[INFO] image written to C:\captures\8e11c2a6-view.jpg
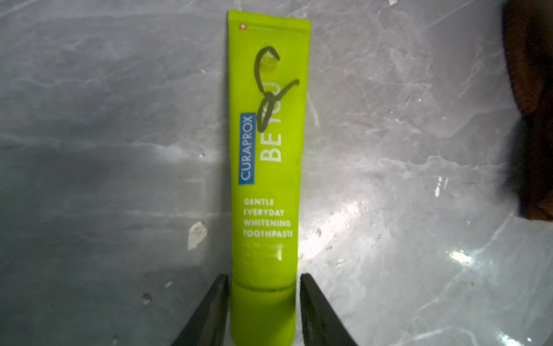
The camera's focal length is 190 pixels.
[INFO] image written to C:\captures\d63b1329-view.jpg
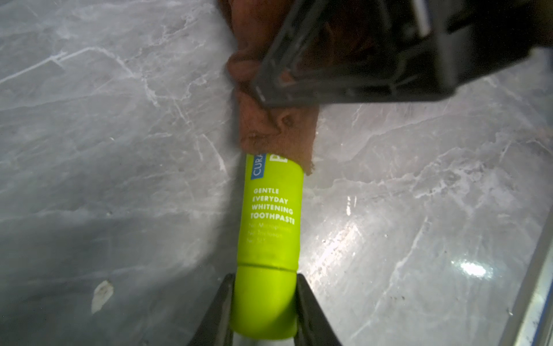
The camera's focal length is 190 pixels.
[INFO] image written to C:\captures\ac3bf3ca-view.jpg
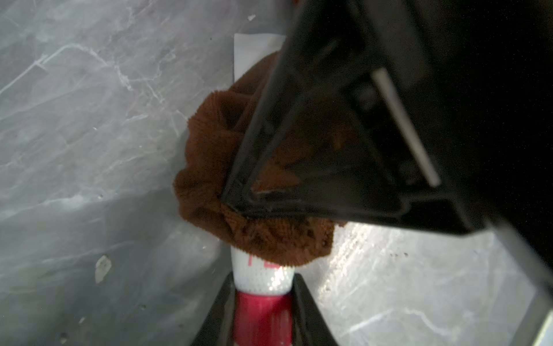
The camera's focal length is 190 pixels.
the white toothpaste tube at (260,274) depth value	8.7 cm
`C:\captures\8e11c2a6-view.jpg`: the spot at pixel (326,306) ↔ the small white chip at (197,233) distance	6.7 cm
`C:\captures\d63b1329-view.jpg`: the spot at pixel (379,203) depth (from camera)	13.7 cm
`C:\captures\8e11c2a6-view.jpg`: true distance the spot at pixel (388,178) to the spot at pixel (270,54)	9.5 cm
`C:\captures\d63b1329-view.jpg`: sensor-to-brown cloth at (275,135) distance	11.0 cm
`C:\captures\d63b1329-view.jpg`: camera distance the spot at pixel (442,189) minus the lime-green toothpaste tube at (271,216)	5.8 cm
